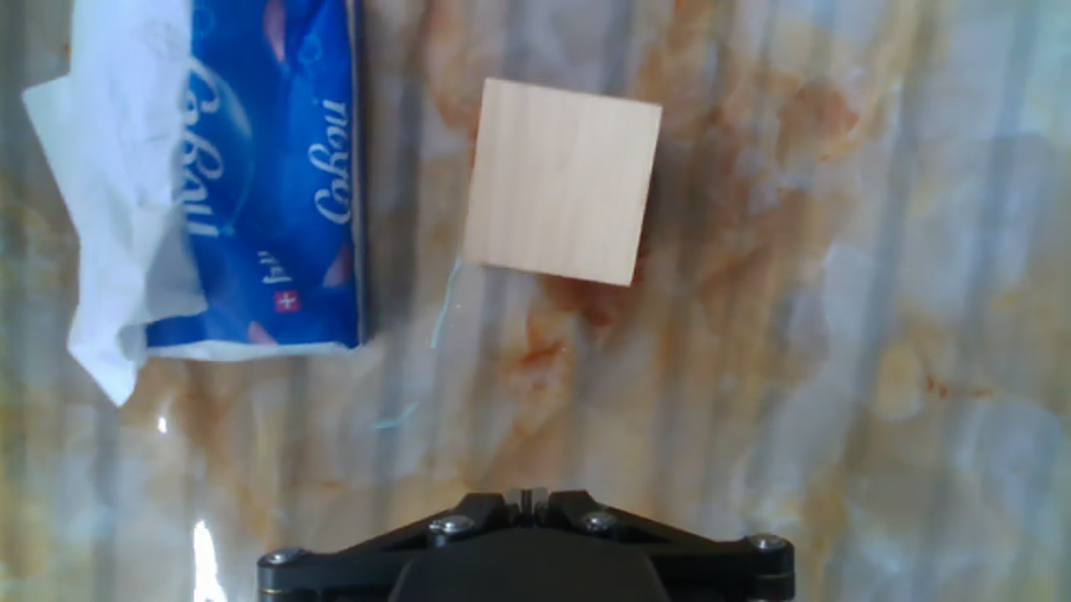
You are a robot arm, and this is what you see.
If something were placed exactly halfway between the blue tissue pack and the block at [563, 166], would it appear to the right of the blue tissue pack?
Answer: yes
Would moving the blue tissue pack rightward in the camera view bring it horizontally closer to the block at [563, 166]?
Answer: yes
